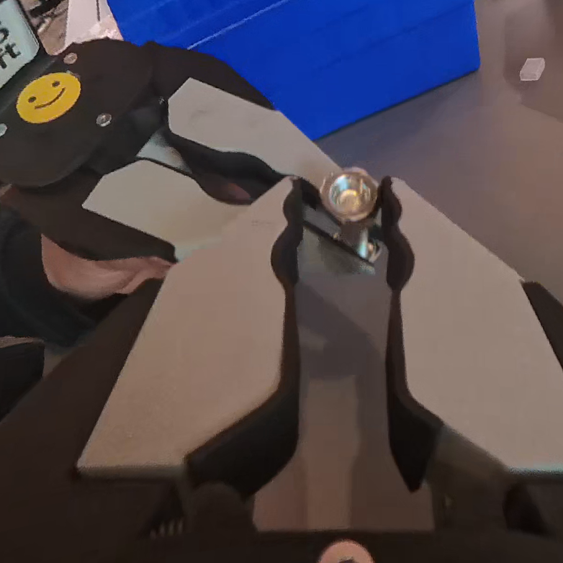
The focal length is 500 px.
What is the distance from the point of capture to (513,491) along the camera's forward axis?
6.3 cm

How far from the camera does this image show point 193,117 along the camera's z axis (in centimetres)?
18.6

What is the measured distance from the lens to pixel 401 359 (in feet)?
0.257

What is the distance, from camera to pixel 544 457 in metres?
0.064

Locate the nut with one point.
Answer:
(347, 193)

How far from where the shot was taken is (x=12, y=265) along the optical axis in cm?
32.5

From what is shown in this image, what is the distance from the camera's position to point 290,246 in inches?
4.48
